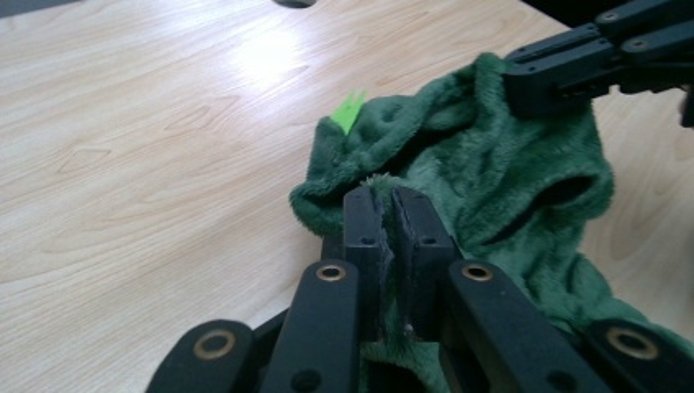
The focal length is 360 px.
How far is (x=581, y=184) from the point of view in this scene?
0.15 meters

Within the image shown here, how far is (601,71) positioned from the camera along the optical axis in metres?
0.14

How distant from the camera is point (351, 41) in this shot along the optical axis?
34.5 centimetres

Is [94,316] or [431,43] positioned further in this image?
[431,43]

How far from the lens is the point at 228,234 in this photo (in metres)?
0.21

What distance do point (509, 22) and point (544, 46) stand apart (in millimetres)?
305

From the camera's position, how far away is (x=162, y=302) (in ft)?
0.62

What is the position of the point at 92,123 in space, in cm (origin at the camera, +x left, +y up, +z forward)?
(18.0, 5.2, 24.9)

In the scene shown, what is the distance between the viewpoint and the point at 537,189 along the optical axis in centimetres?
14.1

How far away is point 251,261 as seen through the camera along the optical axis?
208mm

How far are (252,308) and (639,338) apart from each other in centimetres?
17.2

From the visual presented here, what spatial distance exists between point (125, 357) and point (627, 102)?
0.46 m

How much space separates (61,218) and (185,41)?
186 mm

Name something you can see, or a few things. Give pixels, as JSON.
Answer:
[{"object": "bright green tag", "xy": [349, 112]}]

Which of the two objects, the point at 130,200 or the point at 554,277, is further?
the point at 130,200

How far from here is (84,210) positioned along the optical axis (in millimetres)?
212

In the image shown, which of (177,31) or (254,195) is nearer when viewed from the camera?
(254,195)

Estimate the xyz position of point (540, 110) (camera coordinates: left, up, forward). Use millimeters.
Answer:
(-84, 37, 153)
